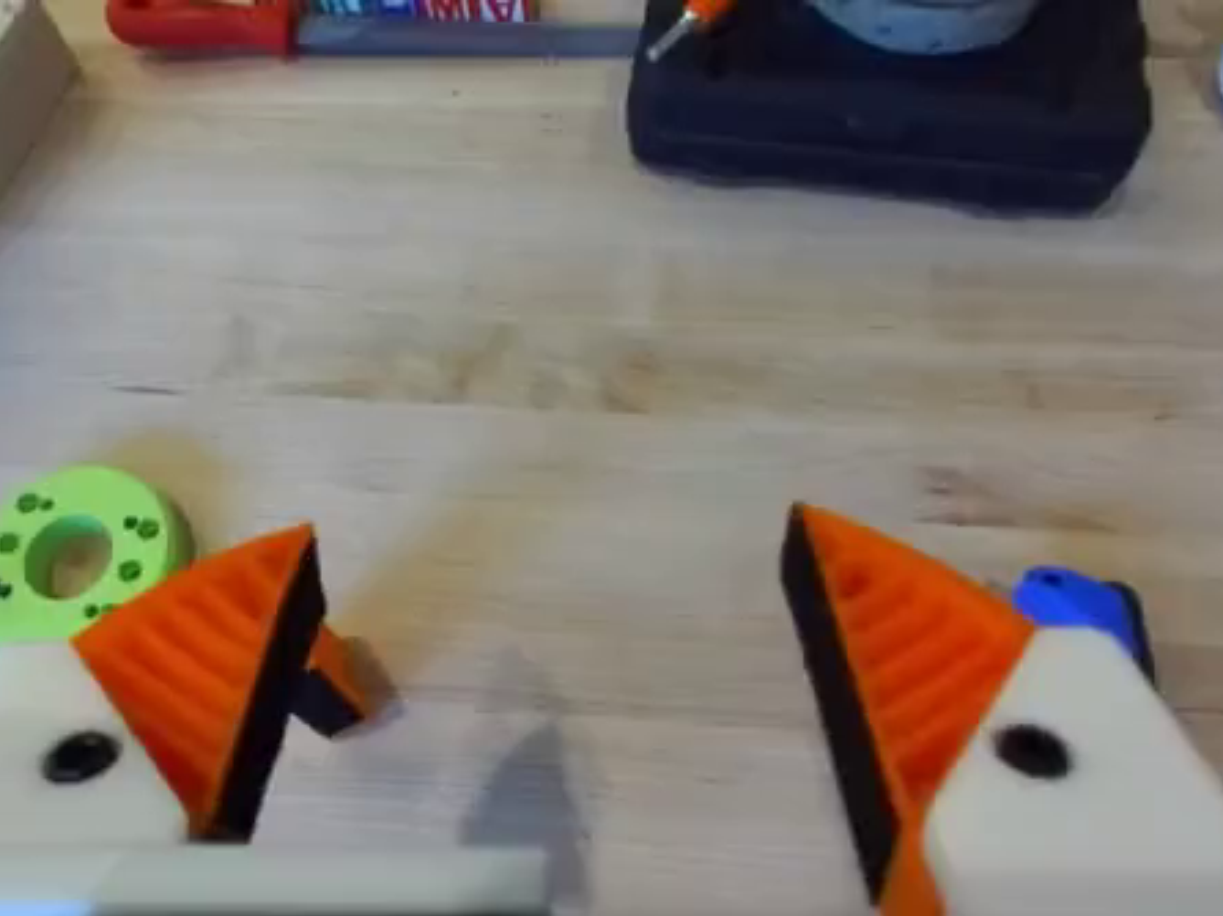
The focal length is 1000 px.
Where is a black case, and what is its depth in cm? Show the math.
Position in the image: (1002, 127)
Edges: (629, 105), (1150, 105)
Size in the image = 1150 - 629 = 521 px
True size ≈ 22.6 cm
Distance = focal length * true size / size in the image = 1000 * 22.6 / 521 = 43.4 cm
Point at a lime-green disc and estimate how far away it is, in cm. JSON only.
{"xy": [94, 505], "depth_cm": 43.2}
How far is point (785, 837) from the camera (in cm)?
37.6
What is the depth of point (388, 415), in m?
0.464
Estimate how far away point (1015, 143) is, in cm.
44.6
